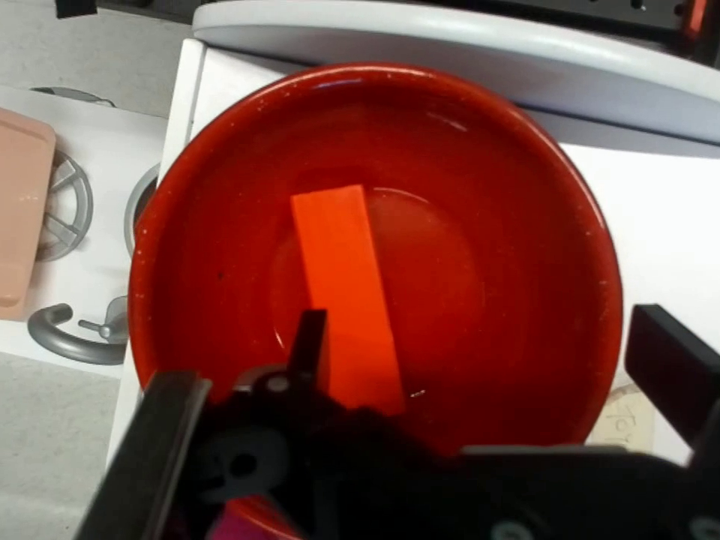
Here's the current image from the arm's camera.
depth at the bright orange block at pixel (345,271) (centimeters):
21.1
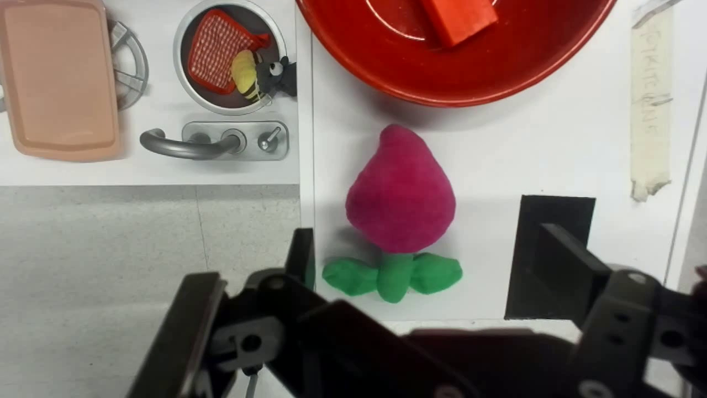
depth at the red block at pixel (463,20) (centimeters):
21.6
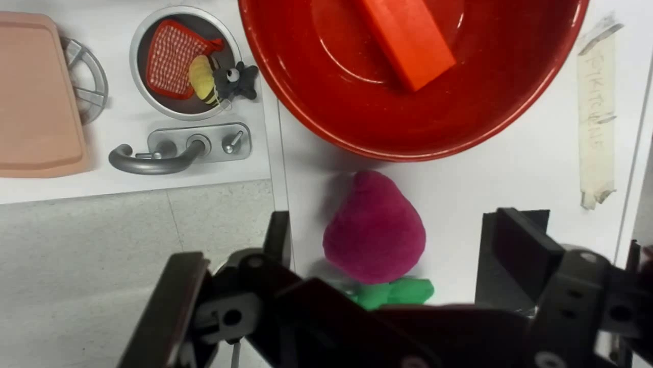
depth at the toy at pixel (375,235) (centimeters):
21.2
